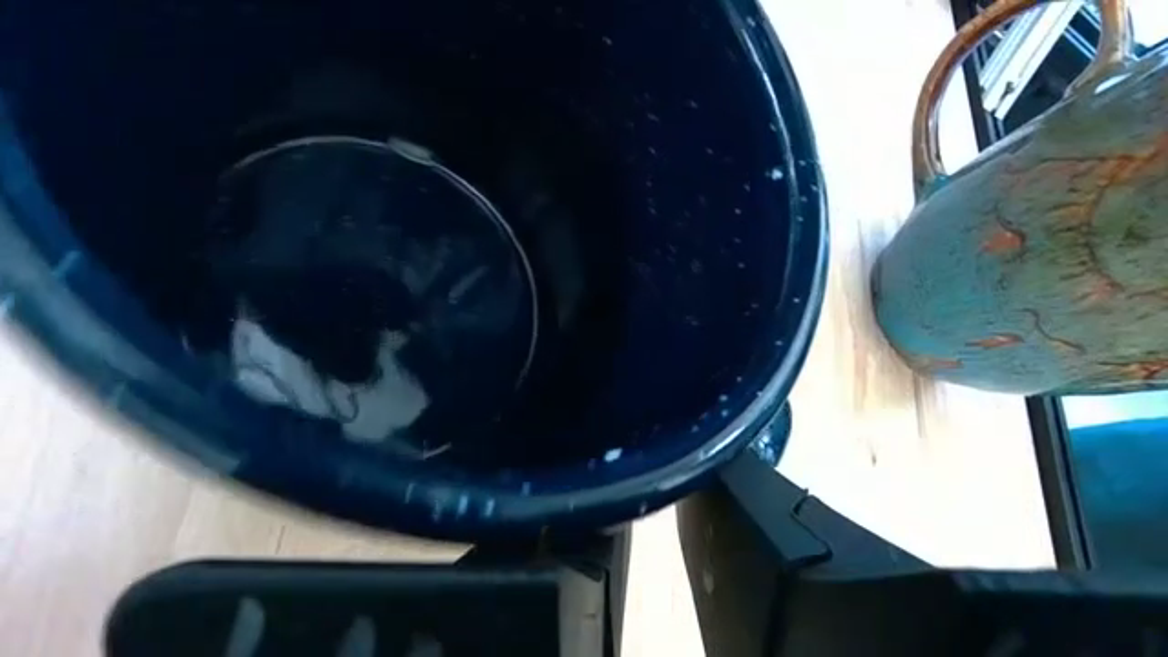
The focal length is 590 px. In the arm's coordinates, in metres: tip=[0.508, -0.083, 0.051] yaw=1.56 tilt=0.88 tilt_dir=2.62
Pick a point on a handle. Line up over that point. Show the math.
Handle: pixel (1114, 53)
Going straight down, the gripper lands at: (643, 437)
Error right in the picture ≈ 0.155 m
Error up in the picture ≈ 0.132 m
Picture right, in the arm's axes = (cos(yaw), sin(yaw)) = (cos(1.56), sin(1.56)) = (0.011, 1.000)
Picture up, in the arm's axes = (-sin(yaw), cos(yaw)) = (-1.000, 0.011)
Move = error right × picture right + error up × picture up = 0.155 × (0.011, 1.000) + 0.132 × (-1.000, 0.011) = (-0.130, 0.156) m
Target = tip + move = (0.508, -0.083) + (-0.130, 0.156) = (0.378, 0.073) m
Distance to move = √((-0.130)² + 0.156²) = 0.203 m
Lined up already (within 0.02 m)? 0.203 ≥ 0.02, so no
